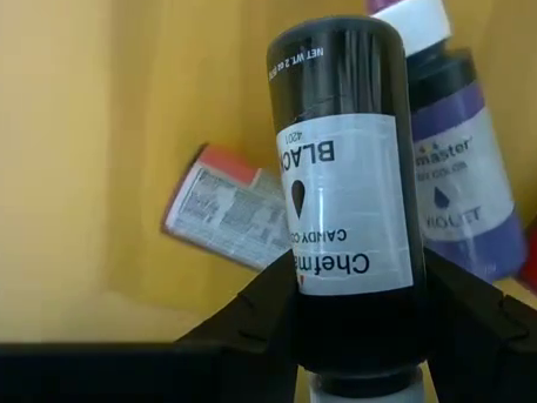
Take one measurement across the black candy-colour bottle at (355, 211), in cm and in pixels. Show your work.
True size ≈ 2.8 cm
Endpoints: (287, 217), (417, 206)
Size in the image = √((417 - 287)² + (217 - 206)²) = 130 px
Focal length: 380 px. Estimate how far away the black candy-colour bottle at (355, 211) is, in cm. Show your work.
Distance = focal length · true size / size in the image = 380 · 2.8 / 130 = 8.2 cm
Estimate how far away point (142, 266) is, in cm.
15.8
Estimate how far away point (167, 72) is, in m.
0.132
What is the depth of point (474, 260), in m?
0.122
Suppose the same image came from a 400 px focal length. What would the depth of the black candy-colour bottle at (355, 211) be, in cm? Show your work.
Distance = focal length · true size / size in the image = 400 · 2.8 / 130 = 8.6 cm
